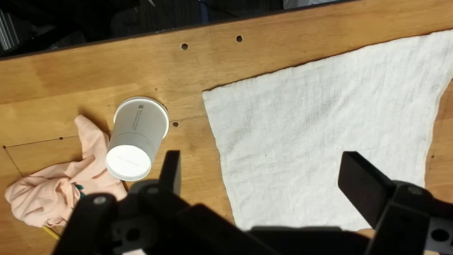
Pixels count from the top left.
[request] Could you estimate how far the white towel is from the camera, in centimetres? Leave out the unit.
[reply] 48.2
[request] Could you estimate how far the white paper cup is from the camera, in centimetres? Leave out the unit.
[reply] 41.0
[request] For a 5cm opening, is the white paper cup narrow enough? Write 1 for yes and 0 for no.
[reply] 0
